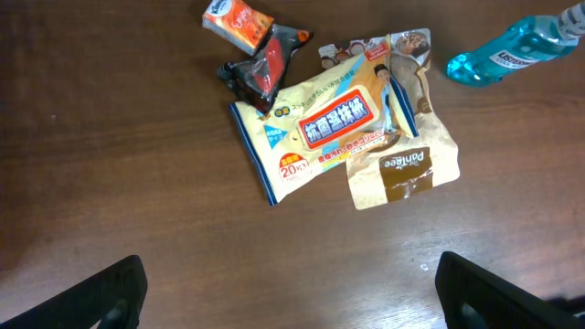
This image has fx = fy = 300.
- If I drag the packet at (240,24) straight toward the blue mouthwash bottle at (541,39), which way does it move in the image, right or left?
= right
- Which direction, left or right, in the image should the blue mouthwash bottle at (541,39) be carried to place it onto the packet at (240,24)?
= left
